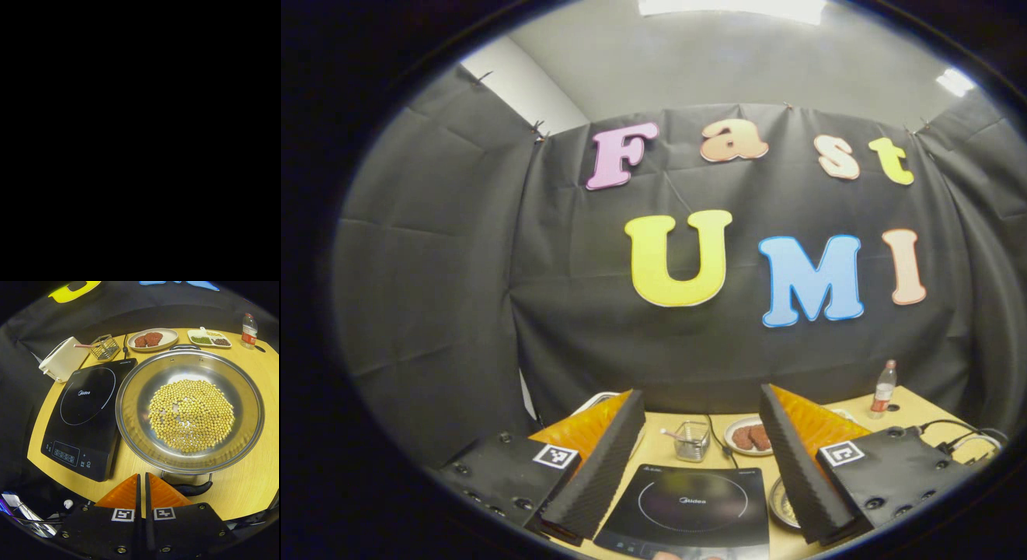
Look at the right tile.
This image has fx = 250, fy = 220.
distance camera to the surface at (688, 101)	1.981 metres
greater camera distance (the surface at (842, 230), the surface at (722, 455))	The surface at (842, 230)
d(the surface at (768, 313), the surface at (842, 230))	0.452 metres
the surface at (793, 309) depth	0.734 metres
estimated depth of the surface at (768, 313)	0.753 metres
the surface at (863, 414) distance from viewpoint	0.498 metres
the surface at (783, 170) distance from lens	0.753 metres
